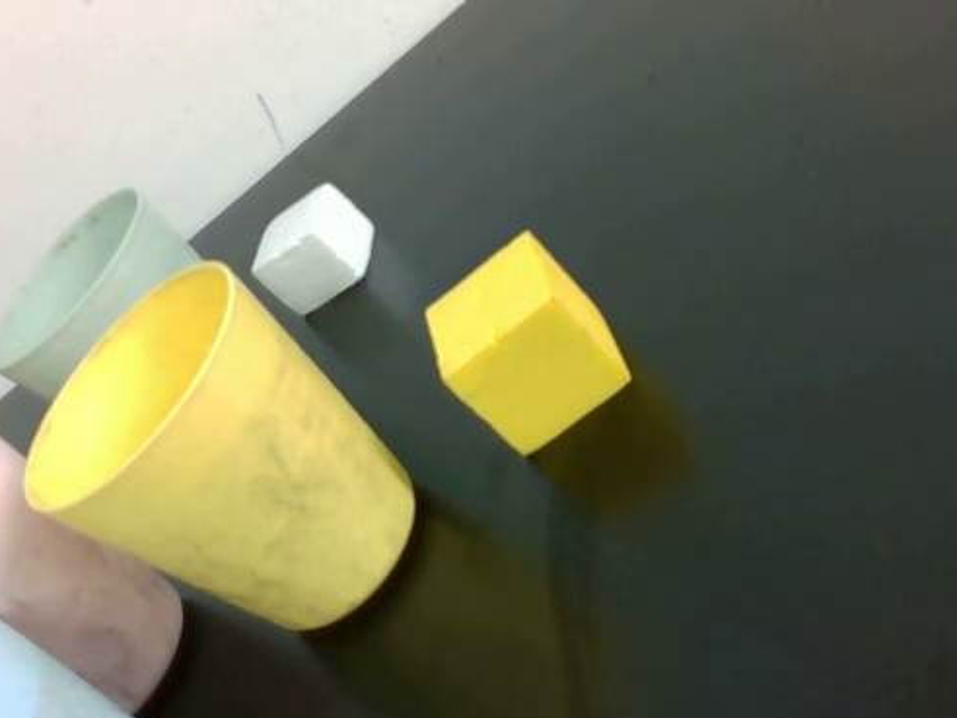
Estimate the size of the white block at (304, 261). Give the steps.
Actual size ≈ 4.7 cm
Edge pixels: (274, 292), (358, 208)
Apparent size = √((358 − 274)² + (292 − 208)²) = 119 px
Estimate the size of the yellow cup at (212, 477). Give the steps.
Actual size ≈ 10.3 cm
Edge pixels: (96, 348), (338, 617)
Apparent size = √((338 − 96)² + (617 − 348)²) = 362 px
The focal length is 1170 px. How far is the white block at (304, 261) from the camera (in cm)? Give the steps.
Depth = focal length × actual size / apparent size = 1170 × 4.7 / 119 = 46.2 cm
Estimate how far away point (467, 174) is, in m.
0.442
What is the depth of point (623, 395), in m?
0.305
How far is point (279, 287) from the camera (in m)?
0.460
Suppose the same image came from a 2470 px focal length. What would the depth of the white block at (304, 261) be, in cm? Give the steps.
Depth = focal length × actual size / apparent size = 2470 × 4.7 / 119 = 97.6 cm
